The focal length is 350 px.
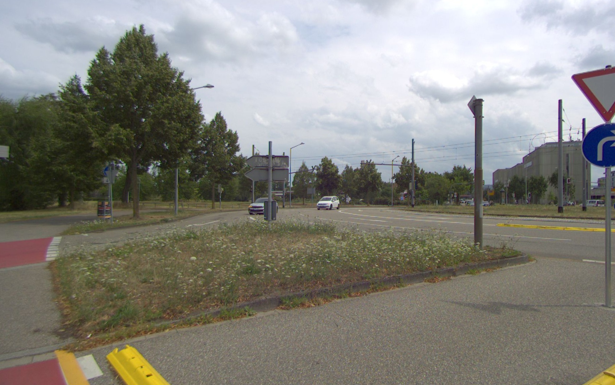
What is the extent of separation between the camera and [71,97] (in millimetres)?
20201

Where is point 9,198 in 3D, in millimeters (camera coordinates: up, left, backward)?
(-538, 30278, -36839)

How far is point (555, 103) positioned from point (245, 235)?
8.75 metres

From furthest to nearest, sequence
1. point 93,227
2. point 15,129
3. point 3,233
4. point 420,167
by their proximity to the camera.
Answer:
point 420,167 → point 15,129 → point 93,227 → point 3,233

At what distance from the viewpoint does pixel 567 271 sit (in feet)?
21.8

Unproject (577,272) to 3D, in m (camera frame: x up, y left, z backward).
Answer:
(-1.46, -5.11, -6.47)

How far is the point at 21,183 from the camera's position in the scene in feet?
111

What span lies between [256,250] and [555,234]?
10.8m

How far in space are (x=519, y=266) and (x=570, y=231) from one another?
27.7 feet

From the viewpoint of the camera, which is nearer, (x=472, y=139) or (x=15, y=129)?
(x=472, y=139)

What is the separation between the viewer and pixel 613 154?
4.65 metres

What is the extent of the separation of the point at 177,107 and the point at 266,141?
10.1 meters

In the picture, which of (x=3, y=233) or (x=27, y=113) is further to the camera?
(x=27, y=113)

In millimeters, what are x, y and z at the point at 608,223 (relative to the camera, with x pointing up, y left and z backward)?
(-1395, -14148, -16023)

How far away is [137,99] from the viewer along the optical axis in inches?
822

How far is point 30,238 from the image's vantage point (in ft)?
41.1

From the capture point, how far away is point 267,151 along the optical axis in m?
13.9

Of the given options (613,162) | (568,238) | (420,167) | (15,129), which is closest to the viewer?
(613,162)

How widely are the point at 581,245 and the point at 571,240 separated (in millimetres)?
972

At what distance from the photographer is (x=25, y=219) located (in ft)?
66.4

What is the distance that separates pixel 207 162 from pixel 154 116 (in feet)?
62.0

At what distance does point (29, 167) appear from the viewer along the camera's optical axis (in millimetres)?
30481

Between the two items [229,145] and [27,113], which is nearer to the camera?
[27,113]
